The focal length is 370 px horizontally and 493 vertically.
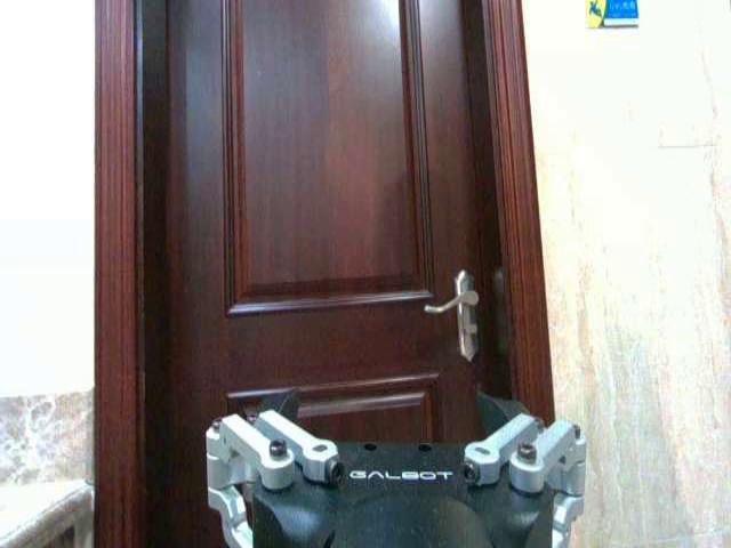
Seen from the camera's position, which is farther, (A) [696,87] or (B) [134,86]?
(A) [696,87]

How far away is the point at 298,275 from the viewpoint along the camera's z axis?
80.6cm

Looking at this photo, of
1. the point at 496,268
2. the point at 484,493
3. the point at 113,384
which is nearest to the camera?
the point at 484,493

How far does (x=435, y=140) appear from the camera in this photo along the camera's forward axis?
861 millimetres

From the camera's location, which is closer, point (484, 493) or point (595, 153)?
point (484, 493)

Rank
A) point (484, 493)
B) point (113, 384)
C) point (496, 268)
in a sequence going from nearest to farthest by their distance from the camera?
point (484, 493) < point (113, 384) < point (496, 268)

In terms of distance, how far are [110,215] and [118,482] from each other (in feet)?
1.159

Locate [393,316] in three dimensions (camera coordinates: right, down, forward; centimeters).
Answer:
(4.2, 7.0, 81.9)

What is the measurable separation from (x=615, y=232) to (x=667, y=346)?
0.674 feet

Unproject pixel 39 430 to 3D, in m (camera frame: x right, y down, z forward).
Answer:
(-0.568, 0.201, 0.622)

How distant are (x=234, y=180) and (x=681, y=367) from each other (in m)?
0.981

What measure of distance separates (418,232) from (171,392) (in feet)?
1.884

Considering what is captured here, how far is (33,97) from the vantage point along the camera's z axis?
0.699m

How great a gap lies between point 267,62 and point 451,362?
0.650 m

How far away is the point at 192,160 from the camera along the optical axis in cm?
79.8

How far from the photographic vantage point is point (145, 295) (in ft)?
2.229

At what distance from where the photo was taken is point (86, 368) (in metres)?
0.652

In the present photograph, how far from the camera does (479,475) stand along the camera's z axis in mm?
127

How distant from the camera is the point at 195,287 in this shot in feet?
2.551

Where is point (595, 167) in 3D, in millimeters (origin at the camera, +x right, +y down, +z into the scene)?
(469, -169, 791)

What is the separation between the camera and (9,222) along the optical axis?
671 millimetres

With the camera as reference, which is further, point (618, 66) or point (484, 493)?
point (618, 66)

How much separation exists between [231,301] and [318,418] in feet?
0.853
